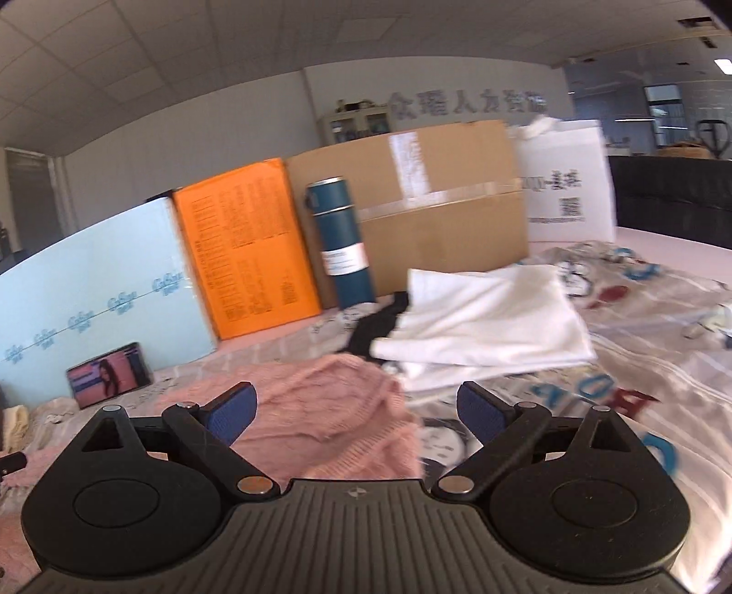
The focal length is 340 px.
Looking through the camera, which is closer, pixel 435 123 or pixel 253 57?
pixel 253 57

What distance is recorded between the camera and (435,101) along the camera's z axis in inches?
156.28

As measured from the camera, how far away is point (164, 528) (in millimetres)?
40

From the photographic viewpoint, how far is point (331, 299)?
618 millimetres

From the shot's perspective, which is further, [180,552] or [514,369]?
[514,369]

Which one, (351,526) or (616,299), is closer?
(351,526)

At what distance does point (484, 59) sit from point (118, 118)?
5.099 metres

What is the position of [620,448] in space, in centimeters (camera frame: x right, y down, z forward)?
(6.7, 3.6, 6.0)

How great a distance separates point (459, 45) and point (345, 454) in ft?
16.105

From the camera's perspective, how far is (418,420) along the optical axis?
0.272 meters

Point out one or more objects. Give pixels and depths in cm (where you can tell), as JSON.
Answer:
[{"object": "cardboard box", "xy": [435, 215], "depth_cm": 58.2}, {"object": "white bag", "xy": [567, 183], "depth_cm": 58.2}, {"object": "dark blue flask", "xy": [341, 247], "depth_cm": 51.2}, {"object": "black garment", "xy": [375, 329]}, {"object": "folded white garment", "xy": [490, 320], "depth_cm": 35.6}]

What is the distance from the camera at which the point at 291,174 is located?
1.801 feet

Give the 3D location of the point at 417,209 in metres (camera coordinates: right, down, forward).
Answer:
(0.111, -0.165, 0.577)

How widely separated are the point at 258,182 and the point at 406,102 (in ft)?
13.900

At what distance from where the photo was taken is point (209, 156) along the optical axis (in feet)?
11.651

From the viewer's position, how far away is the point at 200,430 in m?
0.075

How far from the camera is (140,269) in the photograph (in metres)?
0.476

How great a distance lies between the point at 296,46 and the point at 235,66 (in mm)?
688
